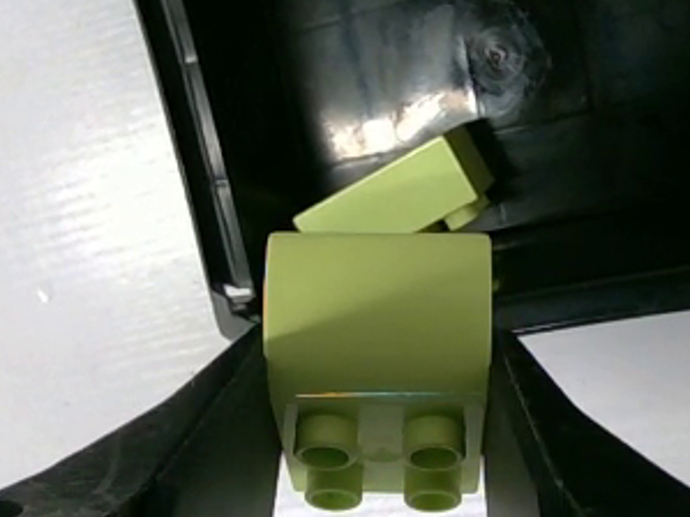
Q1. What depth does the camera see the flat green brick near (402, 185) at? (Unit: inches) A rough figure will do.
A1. 9

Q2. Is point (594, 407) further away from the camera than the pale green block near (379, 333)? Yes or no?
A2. Yes

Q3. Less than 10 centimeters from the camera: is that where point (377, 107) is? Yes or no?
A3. No

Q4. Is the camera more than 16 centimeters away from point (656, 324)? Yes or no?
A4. Yes

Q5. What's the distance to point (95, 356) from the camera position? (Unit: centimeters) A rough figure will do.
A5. 31

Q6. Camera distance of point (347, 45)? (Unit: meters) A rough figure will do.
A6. 0.26

